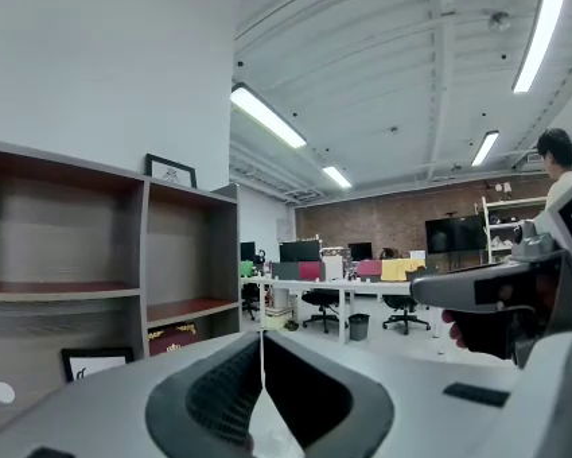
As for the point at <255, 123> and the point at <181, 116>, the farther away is the point at <255, 123>.
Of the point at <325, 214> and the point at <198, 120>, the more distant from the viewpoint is the point at <325, 214>.
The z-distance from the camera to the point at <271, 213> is 532.6cm.
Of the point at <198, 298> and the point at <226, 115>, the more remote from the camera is the point at <226, 115>.
